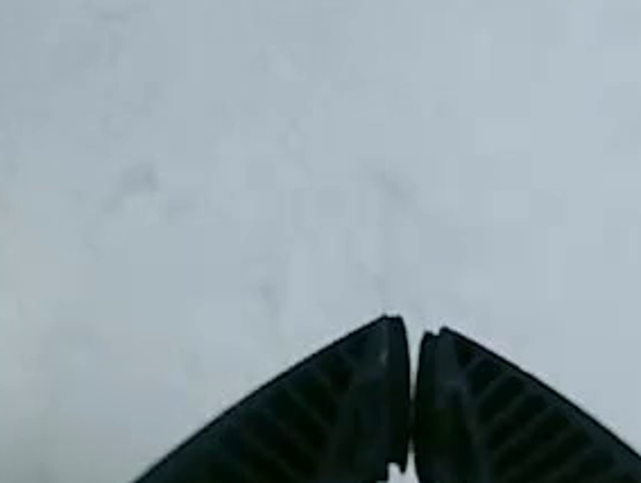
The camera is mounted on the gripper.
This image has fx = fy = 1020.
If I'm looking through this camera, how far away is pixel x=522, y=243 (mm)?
About 259 mm.
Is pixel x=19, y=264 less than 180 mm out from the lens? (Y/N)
N.
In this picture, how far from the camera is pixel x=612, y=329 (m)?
About 0.247 m.
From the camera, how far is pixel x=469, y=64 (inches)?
About 11.2 in.
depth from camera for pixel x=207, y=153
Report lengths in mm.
About 280 mm.
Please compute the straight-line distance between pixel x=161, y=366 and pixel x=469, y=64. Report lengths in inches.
About 4.6 in.
